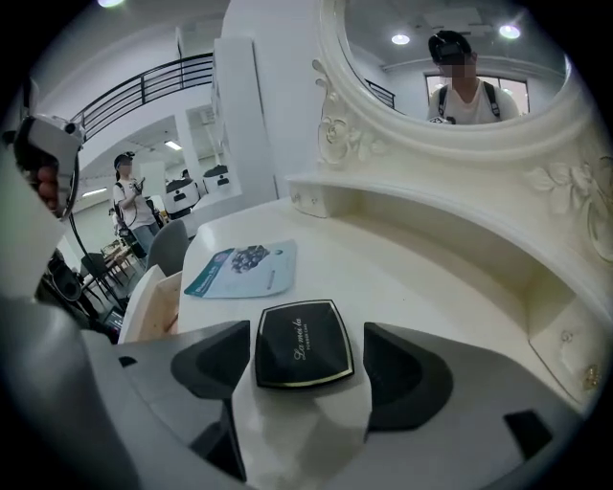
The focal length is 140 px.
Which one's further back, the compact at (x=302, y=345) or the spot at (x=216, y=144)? The spot at (x=216, y=144)
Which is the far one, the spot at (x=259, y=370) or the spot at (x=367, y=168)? The spot at (x=367, y=168)
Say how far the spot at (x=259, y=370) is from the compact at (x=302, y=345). 0.034 metres
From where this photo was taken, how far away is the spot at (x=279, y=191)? 0.995 metres
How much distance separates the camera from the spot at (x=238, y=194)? 0.890 metres
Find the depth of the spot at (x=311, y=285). 0.162 metres
